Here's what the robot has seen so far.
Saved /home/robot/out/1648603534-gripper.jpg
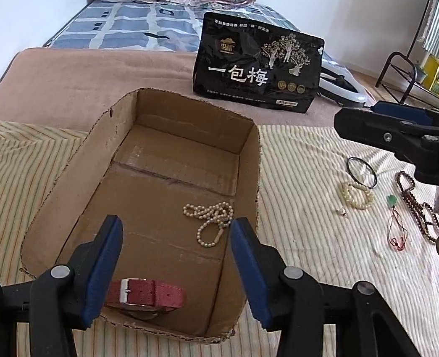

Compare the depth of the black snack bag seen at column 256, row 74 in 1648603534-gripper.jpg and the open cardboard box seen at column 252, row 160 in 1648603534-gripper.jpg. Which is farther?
The black snack bag.
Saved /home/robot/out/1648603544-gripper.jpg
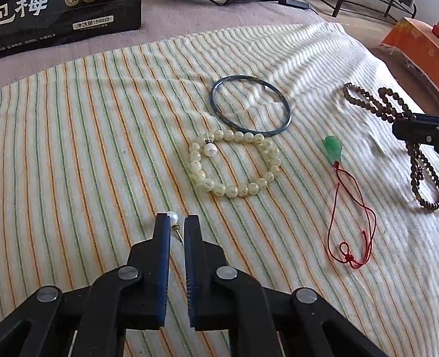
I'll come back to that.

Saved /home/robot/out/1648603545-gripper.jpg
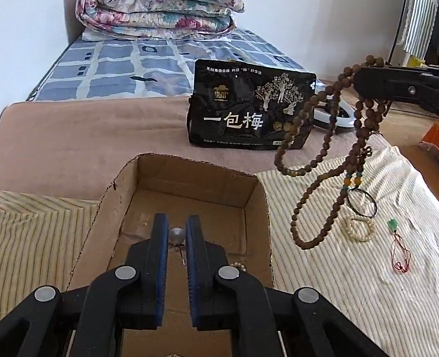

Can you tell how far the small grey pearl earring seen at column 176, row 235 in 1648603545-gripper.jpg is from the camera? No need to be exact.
12 centimeters.
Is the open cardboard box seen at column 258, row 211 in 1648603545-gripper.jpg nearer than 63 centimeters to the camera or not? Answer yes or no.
Yes.
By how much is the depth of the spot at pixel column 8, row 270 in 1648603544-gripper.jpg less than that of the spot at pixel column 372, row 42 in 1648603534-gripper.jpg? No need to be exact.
161 centimeters.
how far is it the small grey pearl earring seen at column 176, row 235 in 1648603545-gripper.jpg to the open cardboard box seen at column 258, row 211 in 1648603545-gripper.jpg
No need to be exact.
20 centimeters.
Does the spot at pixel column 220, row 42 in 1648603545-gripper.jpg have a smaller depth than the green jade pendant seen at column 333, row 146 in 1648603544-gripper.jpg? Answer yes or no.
No.
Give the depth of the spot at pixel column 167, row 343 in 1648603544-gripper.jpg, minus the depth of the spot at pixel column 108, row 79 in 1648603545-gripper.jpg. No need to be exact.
-52 centimeters.
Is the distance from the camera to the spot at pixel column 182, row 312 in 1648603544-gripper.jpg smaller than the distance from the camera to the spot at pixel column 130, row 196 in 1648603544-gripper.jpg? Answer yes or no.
Yes.
